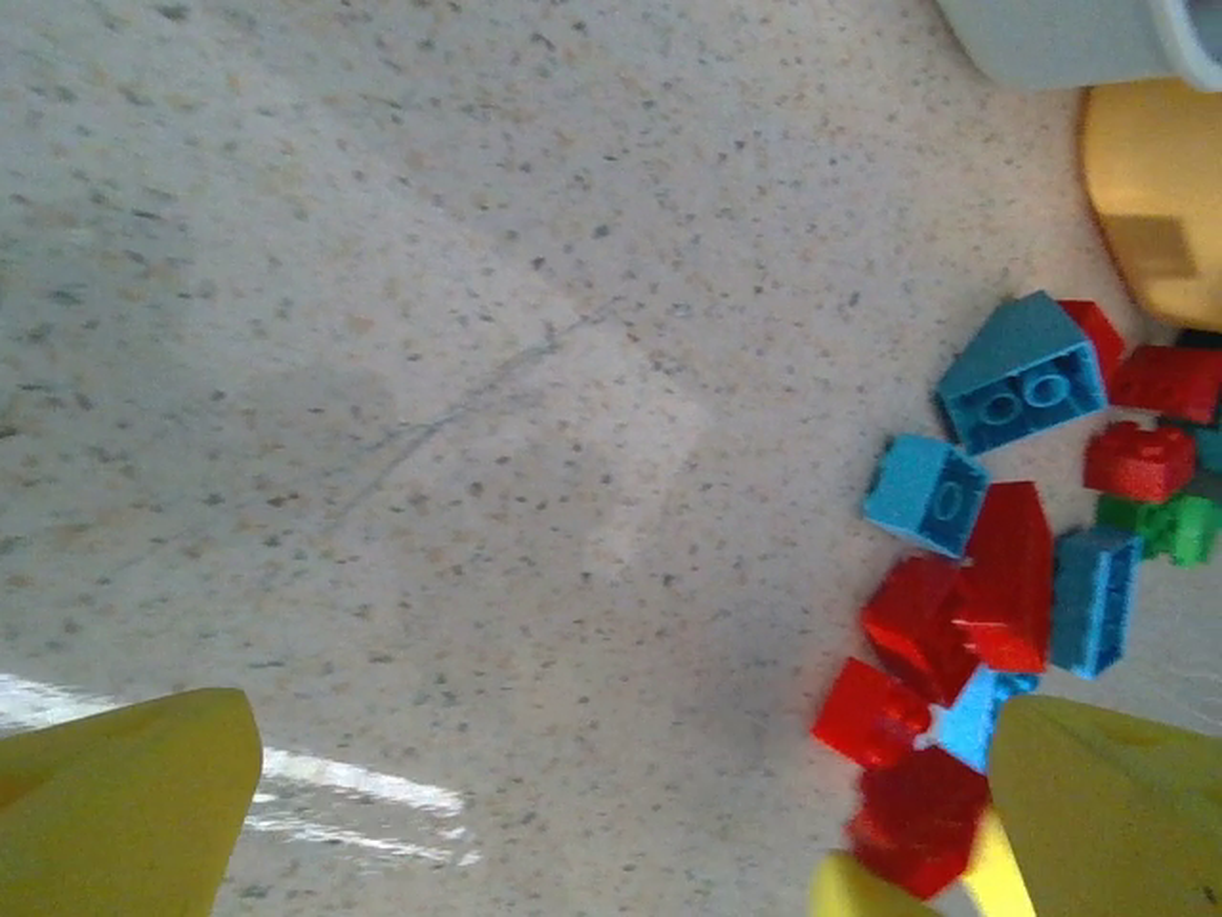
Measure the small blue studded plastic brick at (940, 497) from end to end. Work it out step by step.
True size ≈ 3.9 cm
Opposite edges: (876, 472), (977, 512)
Size in pixels = √((977 − 876)² + (512 − 472)²) = 109 px
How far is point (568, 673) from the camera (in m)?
0.20
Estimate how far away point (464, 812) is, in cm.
18.9
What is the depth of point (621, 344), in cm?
18.7
